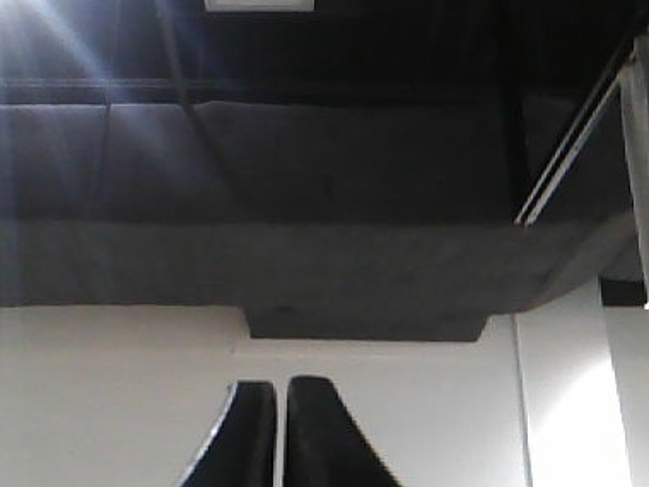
Query: Taking depth into account, what's the distance between the surface at (470, 168) and the surface at (257, 472)?
(A) 2.10 metres
(B) 3.70 metres
Result: (A)
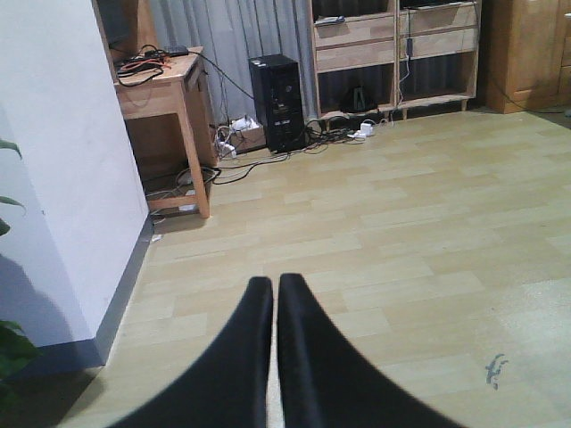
Query: Taking depth into account, what's the distance between the surface at (119, 413) and the surface at (275, 199)?
(A) 1.35 metres
(B) 1.92 metres
Result: (A)
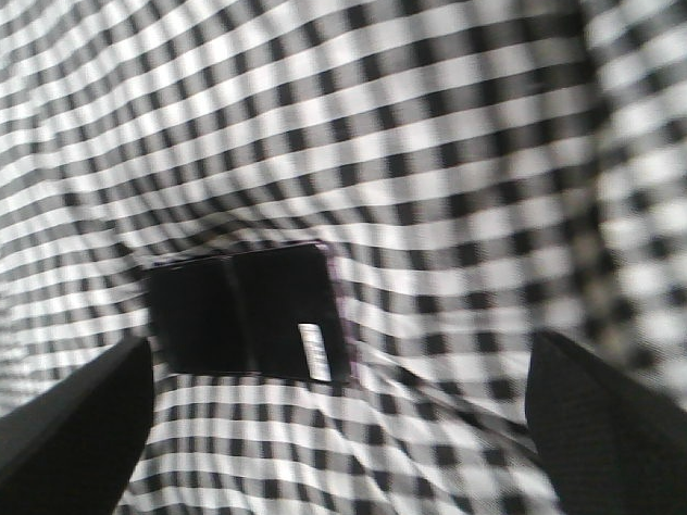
Query: Taking depth into account, what's the distance between the surface at (656, 168) and the surface at (45, 115)?
(A) 0.16 metres
(B) 0.73 metres
(C) 0.08 metres
(D) 0.34 metres
Result: (D)
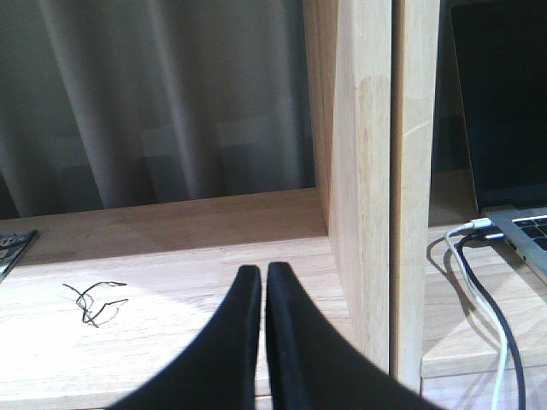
Query: Taking depth into account, what's the distance between the surface at (257, 183) and the surface at (229, 43)?
(A) 0.20 metres
(B) 0.39 metres
Result: (A)
